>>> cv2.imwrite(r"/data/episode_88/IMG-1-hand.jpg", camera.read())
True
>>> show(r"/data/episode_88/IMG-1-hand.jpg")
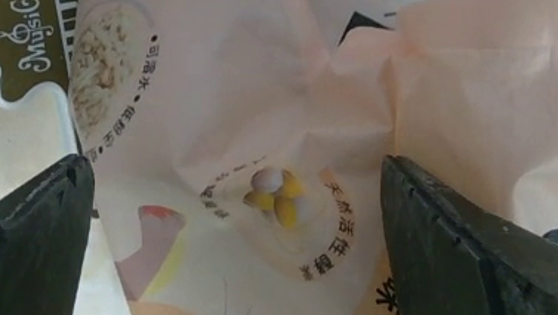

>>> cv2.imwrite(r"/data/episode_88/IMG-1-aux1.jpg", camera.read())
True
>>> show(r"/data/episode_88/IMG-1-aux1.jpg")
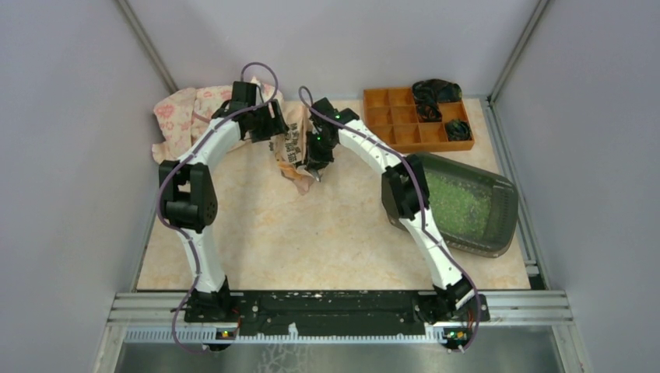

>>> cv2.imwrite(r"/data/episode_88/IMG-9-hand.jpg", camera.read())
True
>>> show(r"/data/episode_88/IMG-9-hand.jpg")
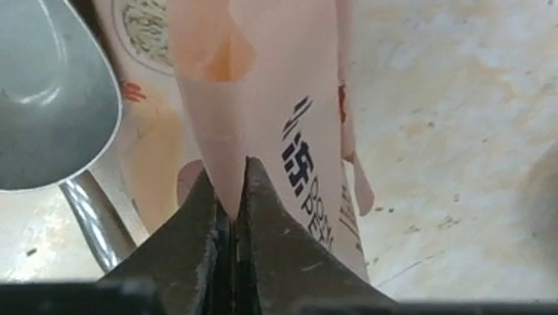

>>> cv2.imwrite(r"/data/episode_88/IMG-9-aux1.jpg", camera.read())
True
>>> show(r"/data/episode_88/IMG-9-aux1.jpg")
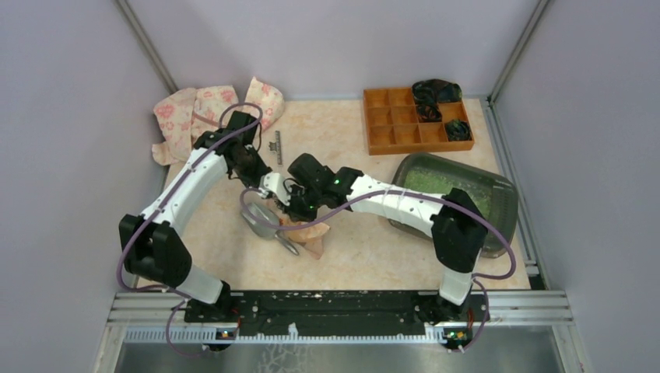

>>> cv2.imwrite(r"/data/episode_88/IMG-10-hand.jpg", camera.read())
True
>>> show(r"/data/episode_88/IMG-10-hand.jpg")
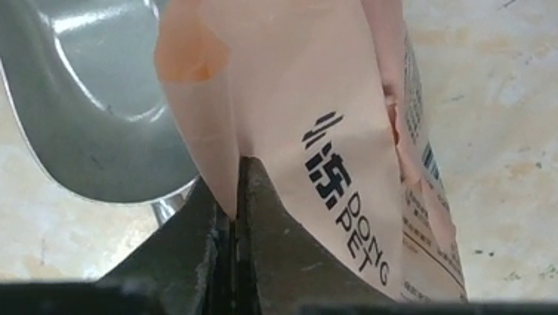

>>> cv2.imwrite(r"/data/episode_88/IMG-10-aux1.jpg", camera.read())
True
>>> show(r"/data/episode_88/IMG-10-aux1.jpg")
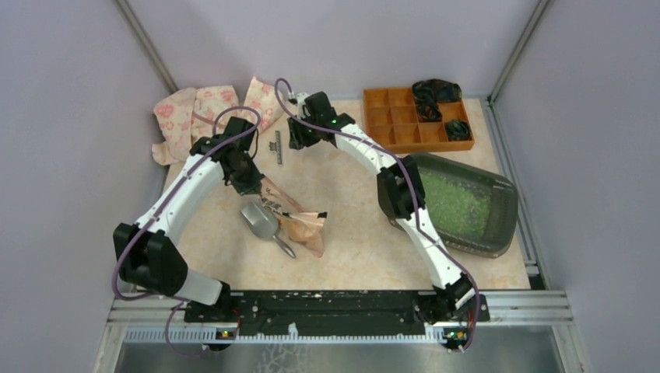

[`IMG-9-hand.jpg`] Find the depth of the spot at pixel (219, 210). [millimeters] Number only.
112
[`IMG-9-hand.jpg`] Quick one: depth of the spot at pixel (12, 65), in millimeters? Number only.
261
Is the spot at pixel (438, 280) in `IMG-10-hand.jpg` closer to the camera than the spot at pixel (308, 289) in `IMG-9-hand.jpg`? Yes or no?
No
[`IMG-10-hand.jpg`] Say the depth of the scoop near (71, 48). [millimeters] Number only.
262
